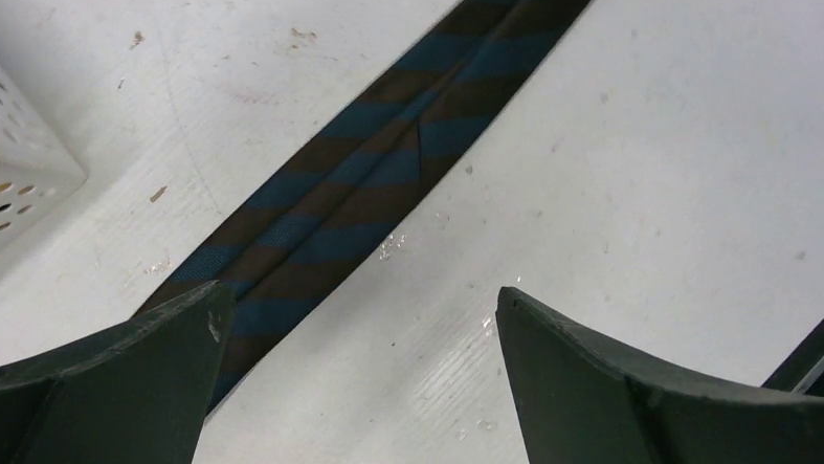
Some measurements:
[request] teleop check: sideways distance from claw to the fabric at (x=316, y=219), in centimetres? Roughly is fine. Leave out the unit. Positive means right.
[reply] -3
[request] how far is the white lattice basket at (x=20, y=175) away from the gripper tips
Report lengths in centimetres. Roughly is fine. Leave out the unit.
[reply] 18
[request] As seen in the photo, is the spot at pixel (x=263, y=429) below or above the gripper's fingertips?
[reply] below
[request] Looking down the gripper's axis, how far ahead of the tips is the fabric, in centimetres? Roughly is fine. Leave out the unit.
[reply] 10
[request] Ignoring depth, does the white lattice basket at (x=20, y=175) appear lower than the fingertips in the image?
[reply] no
